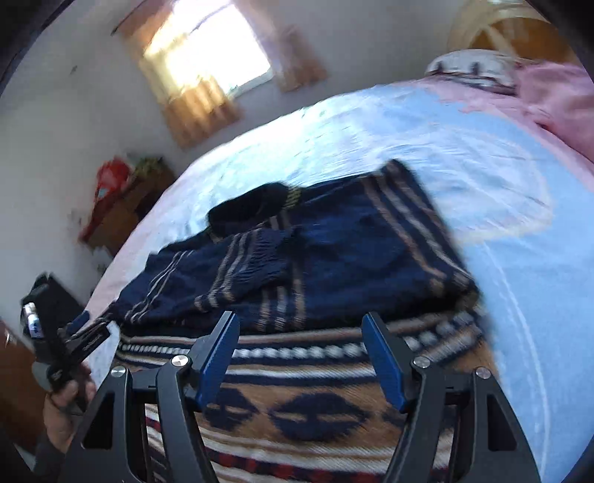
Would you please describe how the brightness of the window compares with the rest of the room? The window is very bright and overexposed, while the rest of the room is noticeably dimmer.
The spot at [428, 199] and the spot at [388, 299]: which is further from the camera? spot at [428, 199]
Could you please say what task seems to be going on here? Someone seems to be using grippers to fold or arrange clothing on a bed.
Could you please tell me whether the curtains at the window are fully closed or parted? Parted
